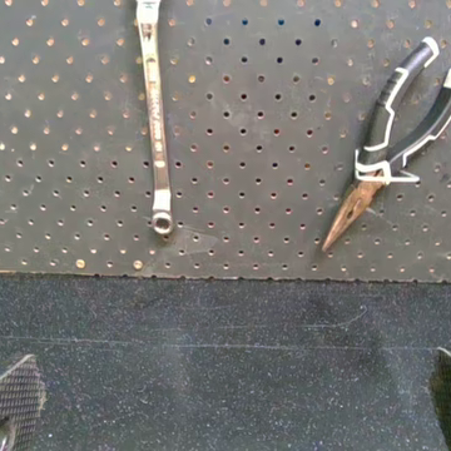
remaining end effector advance to the wrench located at (x=155, y=113): 23.5 centimetres
planar fingertip move to the wrench located at (x=155, y=113): Left 6.8 centimetres and up 1.4 centimetres
